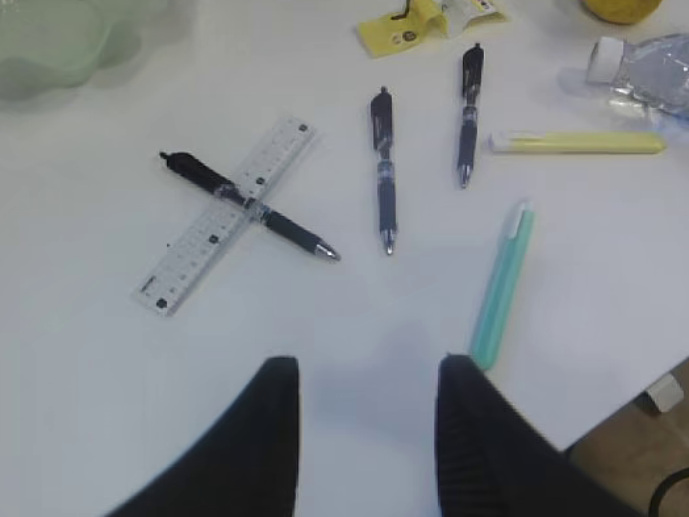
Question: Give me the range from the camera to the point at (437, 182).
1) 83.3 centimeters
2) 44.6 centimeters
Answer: 2

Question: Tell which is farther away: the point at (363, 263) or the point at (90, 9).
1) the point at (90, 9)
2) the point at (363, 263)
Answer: 1

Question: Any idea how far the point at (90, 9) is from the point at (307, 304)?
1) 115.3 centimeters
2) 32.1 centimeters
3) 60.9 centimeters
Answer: 2

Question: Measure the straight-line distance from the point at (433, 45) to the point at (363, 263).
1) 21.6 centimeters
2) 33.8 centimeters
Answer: 1

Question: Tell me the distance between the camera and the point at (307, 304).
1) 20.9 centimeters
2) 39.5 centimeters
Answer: 2

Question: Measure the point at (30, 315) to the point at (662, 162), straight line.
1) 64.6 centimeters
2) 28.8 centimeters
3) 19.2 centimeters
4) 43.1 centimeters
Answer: 4

